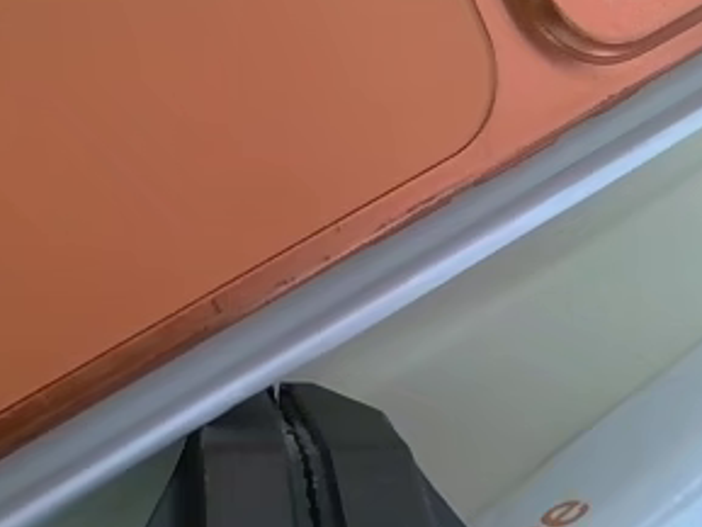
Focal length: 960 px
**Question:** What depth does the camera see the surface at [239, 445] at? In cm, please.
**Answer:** approx. 7.5cm

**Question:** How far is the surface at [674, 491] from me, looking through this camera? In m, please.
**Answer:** approx. 0.101m

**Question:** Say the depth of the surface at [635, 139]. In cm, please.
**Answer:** approx. 10.3cm

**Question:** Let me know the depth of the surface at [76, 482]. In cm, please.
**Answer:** approx. 7.5cm

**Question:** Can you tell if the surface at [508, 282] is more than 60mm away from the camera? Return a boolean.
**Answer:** true

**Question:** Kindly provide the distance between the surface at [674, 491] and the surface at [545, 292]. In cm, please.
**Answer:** approx. 2.8cm

